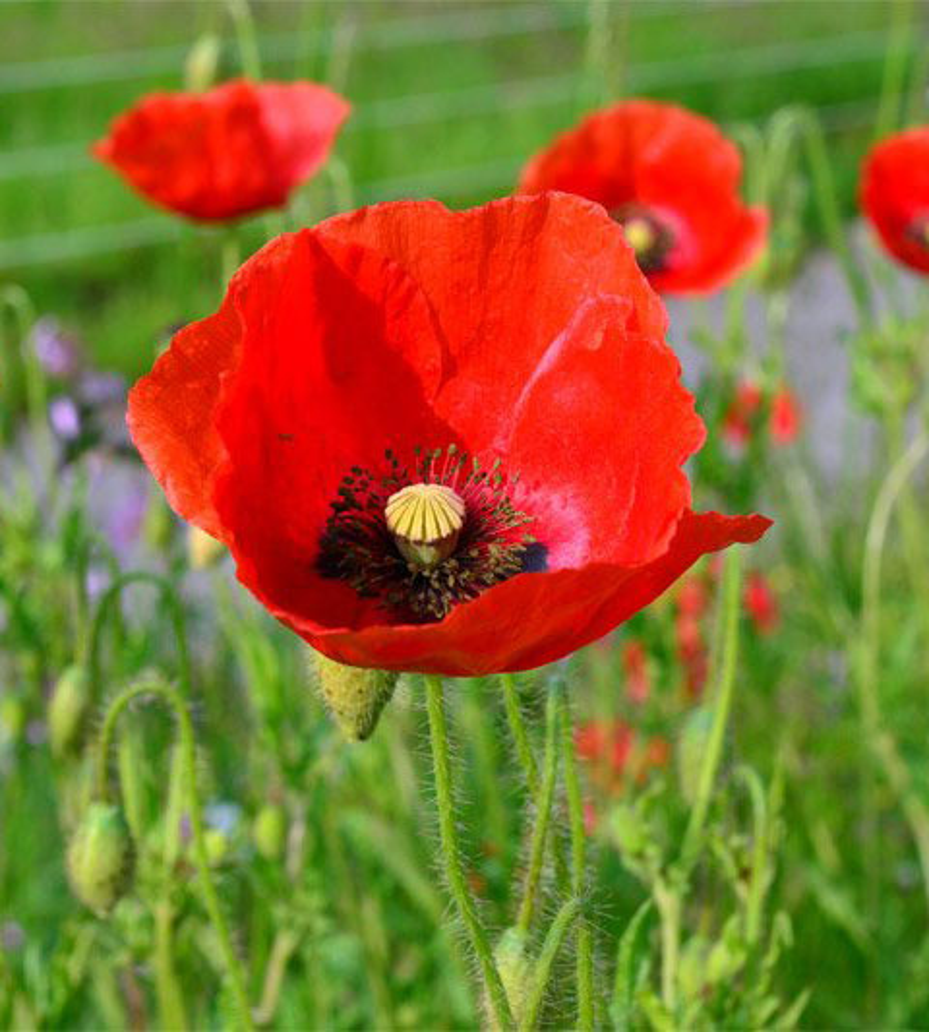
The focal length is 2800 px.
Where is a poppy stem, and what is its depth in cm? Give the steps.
Location: (453, 852)
Endpoints: (426, 674), (500, 1027)
Size in the image = √((500 − 426)² + (1027 − 674)²) = 361 px
Actual size ≈ 4.0 cm
Depth = focal length × actual size ÷ size in the image = 2800 × 4.0 ÷ 361 = 31.0 cm
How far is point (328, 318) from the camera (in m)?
0.342
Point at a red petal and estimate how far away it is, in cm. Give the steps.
Location: (527, 610)
Endpoints: (326, 653), (763, 533)
Size in the image = √((763 − 326)² + (653 − 533)²) = 453 px
Actual size ≈ 4.8 cm
Depth = focal length × actual size ÷ size in the image = 2800 × 4.8 ÷ 453 = 29.7 cm
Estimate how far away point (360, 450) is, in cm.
35.6
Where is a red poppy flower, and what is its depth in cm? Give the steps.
Location: (438, 432)
Endpoints: (136, 392), (763, 519)
Size in the image = √((763 − 136)² + (519 − 392)²) = 640 px
Actual size ≈ 7.7 cm
Depth = focal length × actual size ÷ size in the image = 2800 × 7.7 ÷ 640 = 33.7 cm
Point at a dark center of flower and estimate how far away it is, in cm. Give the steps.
Location: (424, 533)
Endpoints: (320, 543), (531, 521)
Size in the image = √((531 − 320)² + (543 − 521)²) = 212 px
Actual size ≈ 2.7 cm
Depth = focal length × actual size ÷ size in the image = 2800 × 2.7 ÷ 212 = 35.7 cm
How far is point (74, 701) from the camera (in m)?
0.423
